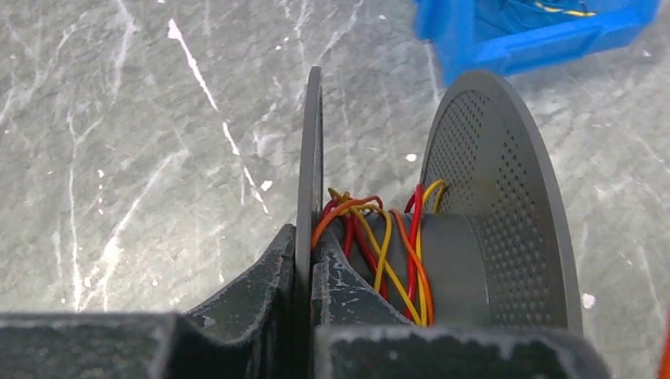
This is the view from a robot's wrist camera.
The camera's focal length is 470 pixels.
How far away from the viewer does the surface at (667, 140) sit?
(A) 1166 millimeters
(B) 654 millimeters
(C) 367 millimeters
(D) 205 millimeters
C
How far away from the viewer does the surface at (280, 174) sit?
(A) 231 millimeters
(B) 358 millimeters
B
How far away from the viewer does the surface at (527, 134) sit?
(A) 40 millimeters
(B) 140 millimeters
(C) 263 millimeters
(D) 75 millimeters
B
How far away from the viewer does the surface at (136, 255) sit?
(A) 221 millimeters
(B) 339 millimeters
B
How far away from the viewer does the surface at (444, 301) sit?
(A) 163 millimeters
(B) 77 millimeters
A
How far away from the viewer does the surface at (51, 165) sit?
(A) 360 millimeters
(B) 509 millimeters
A
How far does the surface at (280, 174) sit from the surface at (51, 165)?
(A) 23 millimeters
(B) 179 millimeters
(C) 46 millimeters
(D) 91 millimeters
B
